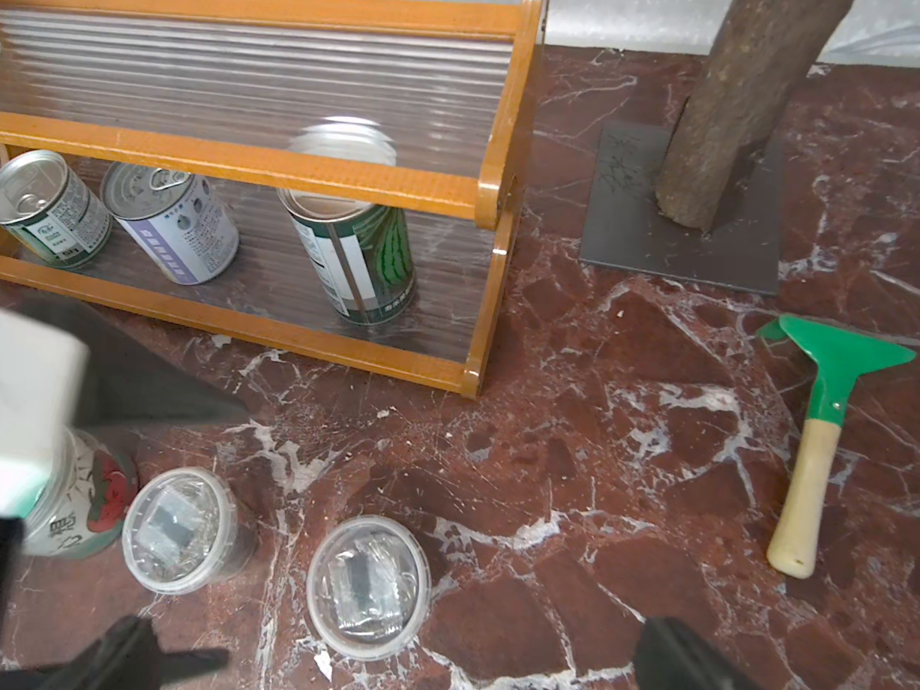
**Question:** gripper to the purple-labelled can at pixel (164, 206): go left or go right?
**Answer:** left

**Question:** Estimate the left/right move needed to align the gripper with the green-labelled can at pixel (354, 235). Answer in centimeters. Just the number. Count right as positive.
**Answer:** -2.8

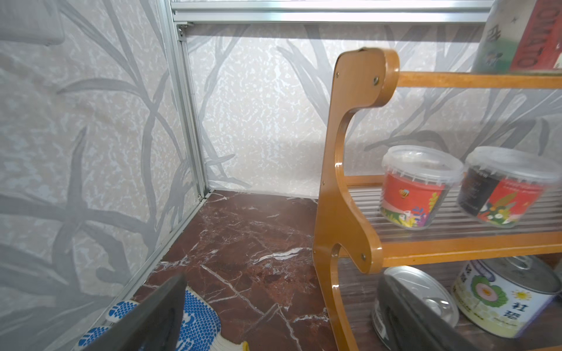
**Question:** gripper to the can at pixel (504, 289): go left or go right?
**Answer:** right

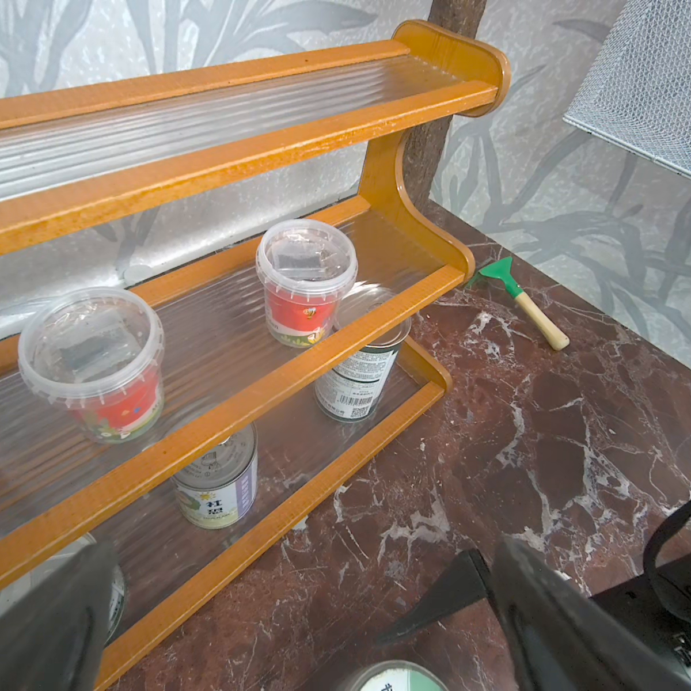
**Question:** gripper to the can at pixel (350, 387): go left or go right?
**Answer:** right

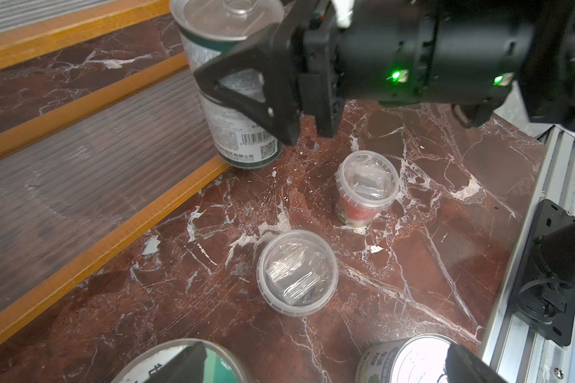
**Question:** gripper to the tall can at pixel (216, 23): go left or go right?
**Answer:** left

